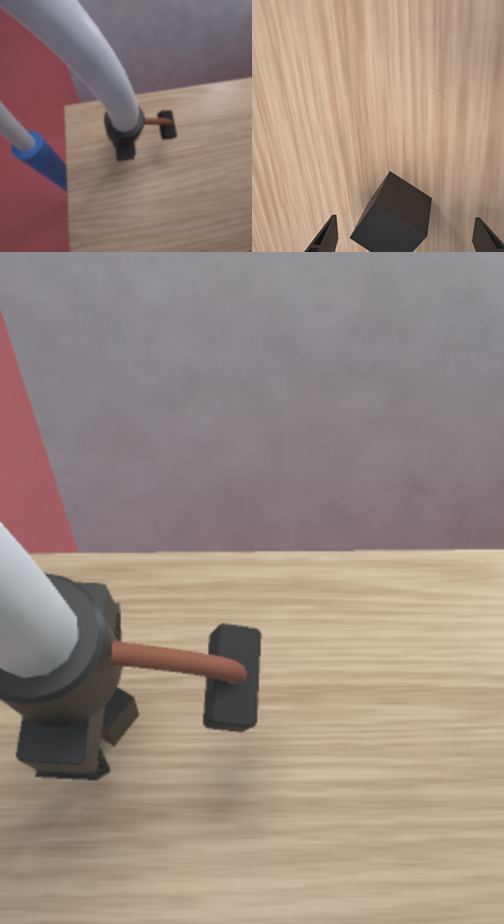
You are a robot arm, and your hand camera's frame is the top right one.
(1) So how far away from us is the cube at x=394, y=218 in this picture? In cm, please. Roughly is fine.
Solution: 12
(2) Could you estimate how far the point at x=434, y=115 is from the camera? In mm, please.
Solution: 133
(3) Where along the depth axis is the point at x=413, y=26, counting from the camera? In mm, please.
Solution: 120
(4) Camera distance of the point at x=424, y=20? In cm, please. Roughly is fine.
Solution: 12
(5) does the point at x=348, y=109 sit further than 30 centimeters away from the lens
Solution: No.
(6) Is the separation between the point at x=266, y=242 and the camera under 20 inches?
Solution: Yes.
